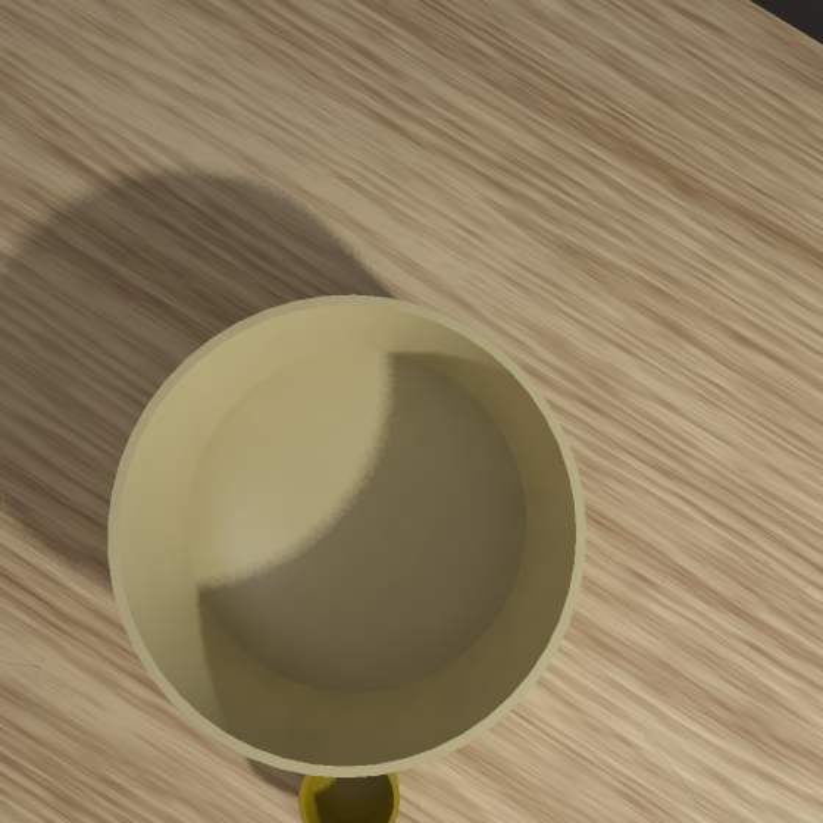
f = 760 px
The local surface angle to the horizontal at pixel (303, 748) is 89°.
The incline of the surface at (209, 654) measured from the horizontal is 89°.
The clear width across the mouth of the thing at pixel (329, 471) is 0.195 meters.
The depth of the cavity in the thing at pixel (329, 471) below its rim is 0.104 meters.
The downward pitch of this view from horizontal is 84°.
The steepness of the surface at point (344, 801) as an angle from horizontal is 0°.
